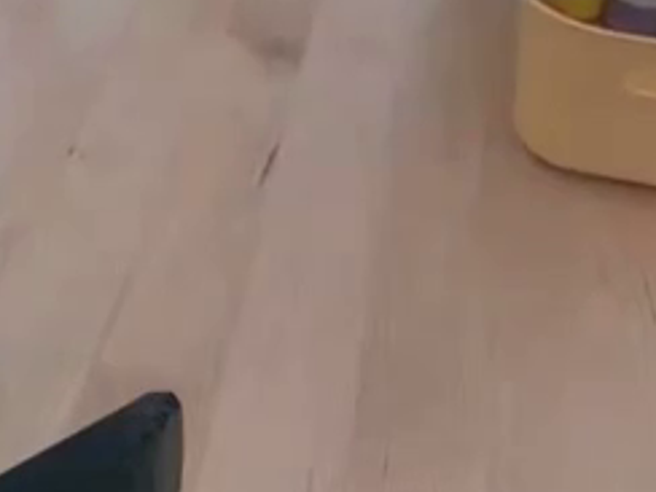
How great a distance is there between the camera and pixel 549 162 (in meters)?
0.40

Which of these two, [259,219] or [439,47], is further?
[439,47]

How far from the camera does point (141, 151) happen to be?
0.39 meters

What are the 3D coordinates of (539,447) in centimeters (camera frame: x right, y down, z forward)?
(7.1, 6.8, 28.9)

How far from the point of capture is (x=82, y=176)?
377 millimetres

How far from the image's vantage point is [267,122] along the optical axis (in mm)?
412

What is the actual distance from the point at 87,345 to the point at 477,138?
0.670 ft

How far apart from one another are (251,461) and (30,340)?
9.3 centimetres

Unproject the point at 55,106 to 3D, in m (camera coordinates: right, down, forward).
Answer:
(-0.126, -0.064, 0.412)

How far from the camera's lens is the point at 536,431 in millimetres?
294

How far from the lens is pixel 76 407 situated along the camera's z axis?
0.954 ft

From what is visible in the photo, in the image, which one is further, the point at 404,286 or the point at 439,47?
the point at 439,47

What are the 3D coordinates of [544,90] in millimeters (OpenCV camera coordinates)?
(89, -64, 363)

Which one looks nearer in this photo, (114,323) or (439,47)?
(114,323)

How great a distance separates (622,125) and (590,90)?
0.068 ft

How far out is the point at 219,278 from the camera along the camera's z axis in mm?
338

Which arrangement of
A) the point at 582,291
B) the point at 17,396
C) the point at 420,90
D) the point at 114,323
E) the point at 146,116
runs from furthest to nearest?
the point at 420,90, the point at 146,116, the point at 582,291, the point at 114,323, the point at 17,396

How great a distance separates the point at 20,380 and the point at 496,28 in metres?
0.32

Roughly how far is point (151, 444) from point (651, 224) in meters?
0.33

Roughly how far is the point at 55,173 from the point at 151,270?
0.240 ft

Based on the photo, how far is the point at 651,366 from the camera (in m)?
0.32

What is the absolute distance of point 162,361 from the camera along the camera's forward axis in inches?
12.09

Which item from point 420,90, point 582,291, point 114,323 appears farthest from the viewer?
point 420,90
